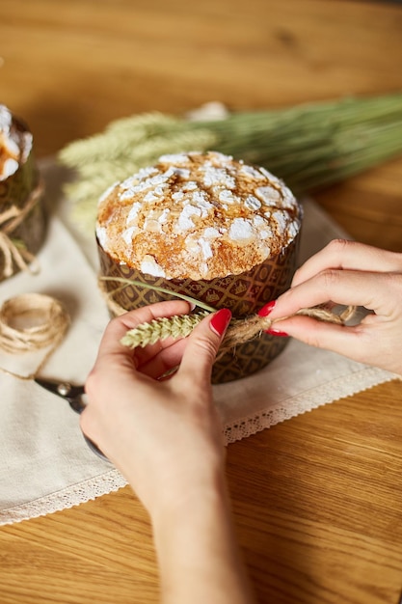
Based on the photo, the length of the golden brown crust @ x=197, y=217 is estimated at 0.14 m.
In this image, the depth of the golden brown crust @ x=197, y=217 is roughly 0.63 m.
